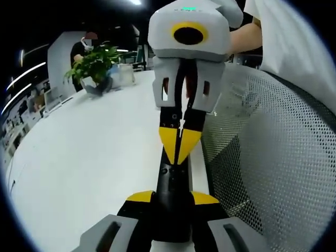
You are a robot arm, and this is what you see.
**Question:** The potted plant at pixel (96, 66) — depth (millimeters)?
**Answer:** 472

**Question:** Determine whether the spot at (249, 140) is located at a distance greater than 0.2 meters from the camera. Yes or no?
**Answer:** No

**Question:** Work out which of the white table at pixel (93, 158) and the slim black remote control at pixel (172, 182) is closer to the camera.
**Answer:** slim black remote control

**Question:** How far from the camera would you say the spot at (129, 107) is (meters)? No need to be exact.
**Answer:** 0.34

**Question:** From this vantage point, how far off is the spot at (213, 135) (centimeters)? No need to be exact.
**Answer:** 21

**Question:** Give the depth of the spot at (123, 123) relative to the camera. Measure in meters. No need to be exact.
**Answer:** 0.26

